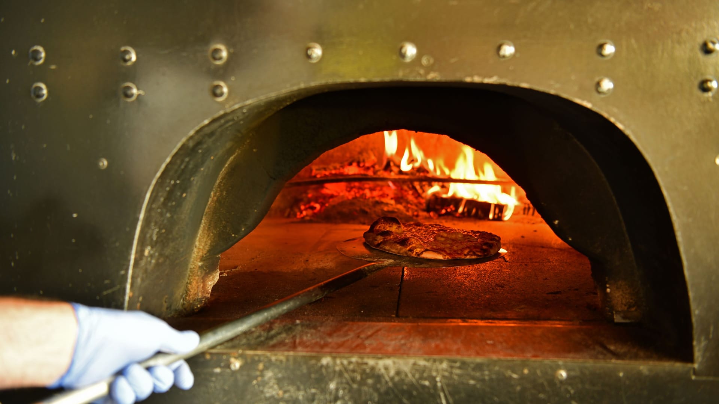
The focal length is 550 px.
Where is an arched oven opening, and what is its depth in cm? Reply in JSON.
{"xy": [499, 305], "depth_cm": 85.7}
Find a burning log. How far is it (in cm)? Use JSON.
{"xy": [466, 208], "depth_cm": 158.0}
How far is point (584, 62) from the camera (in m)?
0.64
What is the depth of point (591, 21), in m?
0.63
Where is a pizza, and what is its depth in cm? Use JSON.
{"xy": [430, 239], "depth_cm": 117.1}
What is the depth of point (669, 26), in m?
0.63
